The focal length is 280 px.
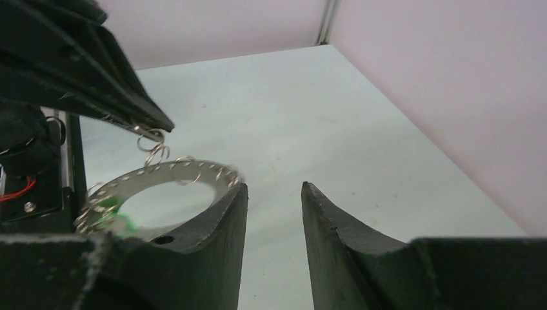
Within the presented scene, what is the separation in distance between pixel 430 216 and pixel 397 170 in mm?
108

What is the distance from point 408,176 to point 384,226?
0.14 m

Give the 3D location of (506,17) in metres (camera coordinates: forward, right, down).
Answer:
(0.474, 0.397, -0.240)

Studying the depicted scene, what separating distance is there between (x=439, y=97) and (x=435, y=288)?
0.69 meters

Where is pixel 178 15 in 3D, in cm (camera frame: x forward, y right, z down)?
(67.7, -24.0, -34.4)

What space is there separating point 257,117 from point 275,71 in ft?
0.62

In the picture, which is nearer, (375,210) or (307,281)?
(307,281)

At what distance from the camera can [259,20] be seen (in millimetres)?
780

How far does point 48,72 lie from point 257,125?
47.3 cm

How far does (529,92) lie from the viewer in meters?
0.47

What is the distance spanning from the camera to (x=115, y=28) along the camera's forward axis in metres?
0.64

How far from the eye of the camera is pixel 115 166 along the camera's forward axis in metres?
0.49

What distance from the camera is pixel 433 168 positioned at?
1.952 feet

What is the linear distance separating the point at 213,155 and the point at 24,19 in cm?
42.4

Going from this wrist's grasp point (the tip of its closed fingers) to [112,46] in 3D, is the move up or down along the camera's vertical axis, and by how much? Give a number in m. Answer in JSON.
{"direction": "up", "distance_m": 0.091}

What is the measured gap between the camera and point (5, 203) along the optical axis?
409 millimetres

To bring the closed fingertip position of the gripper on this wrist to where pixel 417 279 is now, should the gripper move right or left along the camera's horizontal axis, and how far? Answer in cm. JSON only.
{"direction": "right", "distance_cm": 1.8}

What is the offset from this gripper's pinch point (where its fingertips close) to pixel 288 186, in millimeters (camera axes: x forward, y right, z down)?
(363, 24, 40)

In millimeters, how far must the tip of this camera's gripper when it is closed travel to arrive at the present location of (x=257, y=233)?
317

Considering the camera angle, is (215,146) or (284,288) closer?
(284,288)

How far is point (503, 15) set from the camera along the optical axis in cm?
47.7

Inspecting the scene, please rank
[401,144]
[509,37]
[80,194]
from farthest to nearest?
1. [401,144]
2. [509,37]
3. [80,194]

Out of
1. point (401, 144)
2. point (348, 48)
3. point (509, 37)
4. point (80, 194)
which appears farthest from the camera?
point (348, 48)

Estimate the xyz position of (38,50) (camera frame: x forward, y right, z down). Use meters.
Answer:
(0.123, -0.106, -0.047)

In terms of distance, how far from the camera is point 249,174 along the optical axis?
51.7cm

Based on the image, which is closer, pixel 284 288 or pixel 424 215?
pixel 284 288

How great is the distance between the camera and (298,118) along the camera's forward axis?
633mm
